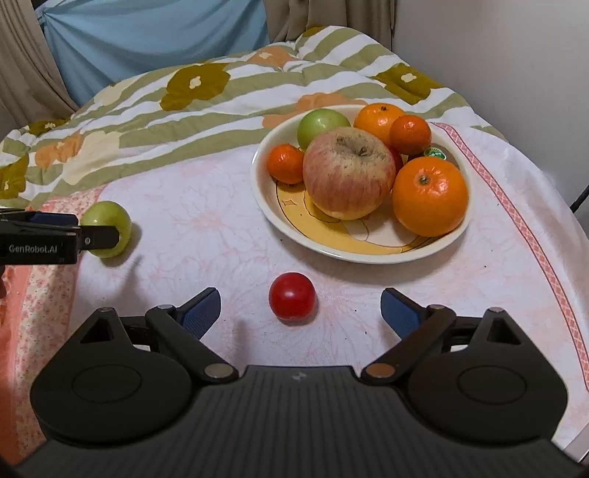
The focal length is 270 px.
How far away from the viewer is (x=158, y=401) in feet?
0.138

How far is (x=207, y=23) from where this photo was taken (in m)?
1.055

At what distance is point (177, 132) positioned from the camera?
67.5 cm

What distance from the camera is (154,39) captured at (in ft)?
3.344

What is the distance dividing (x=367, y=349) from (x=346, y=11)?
1.421 metres

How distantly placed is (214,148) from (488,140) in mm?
556

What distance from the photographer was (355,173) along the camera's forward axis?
0.178 m

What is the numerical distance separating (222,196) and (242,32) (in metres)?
1.348

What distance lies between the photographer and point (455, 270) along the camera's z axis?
197mm

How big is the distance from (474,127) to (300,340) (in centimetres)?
65.2

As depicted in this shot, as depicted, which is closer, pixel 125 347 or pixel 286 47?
pixel 125 347

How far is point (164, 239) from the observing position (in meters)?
0.238

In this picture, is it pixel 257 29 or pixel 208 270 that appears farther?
pixel 257 29

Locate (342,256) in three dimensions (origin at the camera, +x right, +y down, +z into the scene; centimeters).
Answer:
(2.9, 1.9, 17.5)

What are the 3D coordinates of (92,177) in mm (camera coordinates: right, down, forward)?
(-594, -142, 625)

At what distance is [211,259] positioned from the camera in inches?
8.72

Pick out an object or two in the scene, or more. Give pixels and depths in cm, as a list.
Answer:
- pale cloth [206, 206]: 25.7 cm
- tomato [293, 300]: 17.3 cm
- bowl [295, 235]: 18.7 cm

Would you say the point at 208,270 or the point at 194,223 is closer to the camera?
the point at 208,270
